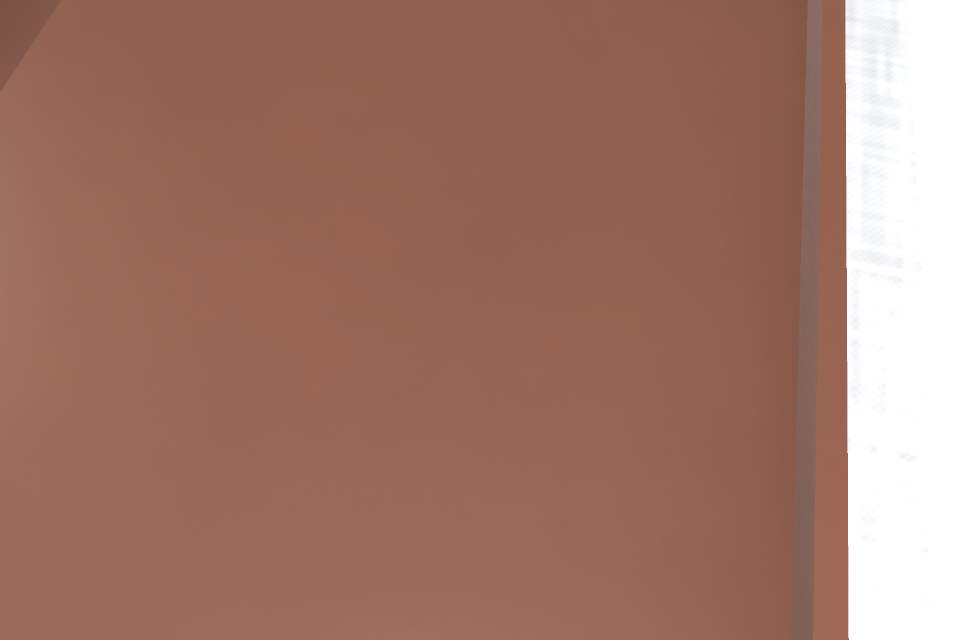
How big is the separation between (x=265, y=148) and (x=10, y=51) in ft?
0.271

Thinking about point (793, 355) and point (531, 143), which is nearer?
point (793, 355)

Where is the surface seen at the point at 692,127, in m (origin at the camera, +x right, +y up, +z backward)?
(0.059, 0.054, -0.288)

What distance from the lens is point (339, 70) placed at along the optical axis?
293 mm

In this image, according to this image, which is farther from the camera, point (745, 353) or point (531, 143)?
point (531, 143)

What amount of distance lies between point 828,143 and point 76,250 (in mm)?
192

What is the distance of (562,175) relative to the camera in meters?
0.275

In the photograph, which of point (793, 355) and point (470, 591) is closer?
point (470, 591)

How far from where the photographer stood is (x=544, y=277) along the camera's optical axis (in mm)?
256

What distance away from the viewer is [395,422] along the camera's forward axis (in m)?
0.231

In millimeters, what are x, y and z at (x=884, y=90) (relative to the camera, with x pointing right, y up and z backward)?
(120, 68, -305)

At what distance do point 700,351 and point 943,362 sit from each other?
6.1 centimetres

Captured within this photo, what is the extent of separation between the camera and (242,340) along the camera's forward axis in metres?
0.241

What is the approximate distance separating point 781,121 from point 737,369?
0.282 feet

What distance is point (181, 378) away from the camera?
0.770 feet

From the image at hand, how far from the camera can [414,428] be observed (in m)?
0.230

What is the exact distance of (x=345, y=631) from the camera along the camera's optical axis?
0.204 metres

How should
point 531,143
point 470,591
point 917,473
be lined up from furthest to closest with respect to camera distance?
point 531,143
point 917,473
point 470,591

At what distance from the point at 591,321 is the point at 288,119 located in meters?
0.102

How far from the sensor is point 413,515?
0.219m

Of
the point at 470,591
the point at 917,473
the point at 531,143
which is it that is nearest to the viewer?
the point at 470,591

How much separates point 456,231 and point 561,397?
5.4cm

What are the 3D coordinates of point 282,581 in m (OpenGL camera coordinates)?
(-0.040, -0.053, -0.209)
